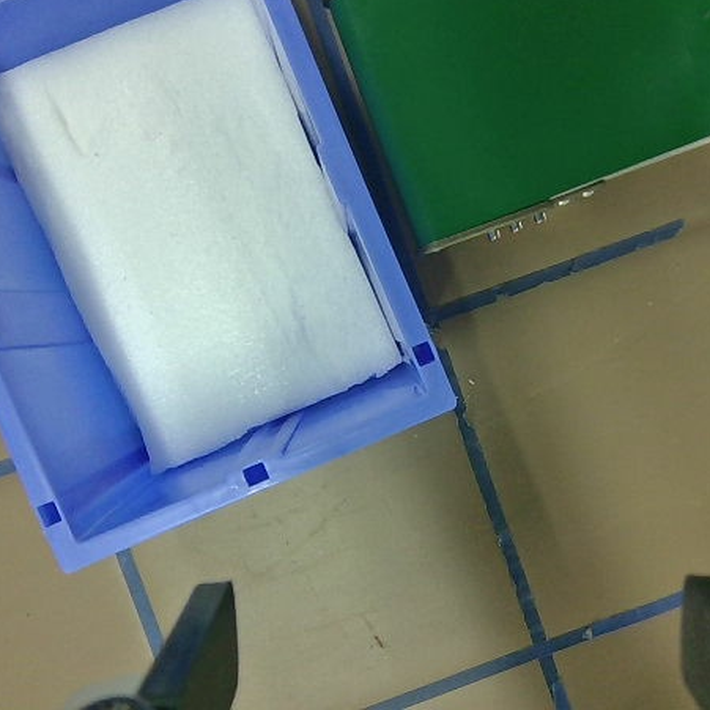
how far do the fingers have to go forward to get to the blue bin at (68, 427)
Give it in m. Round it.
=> about 0.21 m
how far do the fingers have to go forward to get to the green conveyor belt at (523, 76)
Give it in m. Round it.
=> about 0.27 m
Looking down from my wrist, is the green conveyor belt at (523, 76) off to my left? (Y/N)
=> N
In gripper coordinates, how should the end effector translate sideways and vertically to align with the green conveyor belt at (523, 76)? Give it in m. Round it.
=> right 0.06 m; up 0.18 m
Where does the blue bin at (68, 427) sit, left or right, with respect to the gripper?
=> left
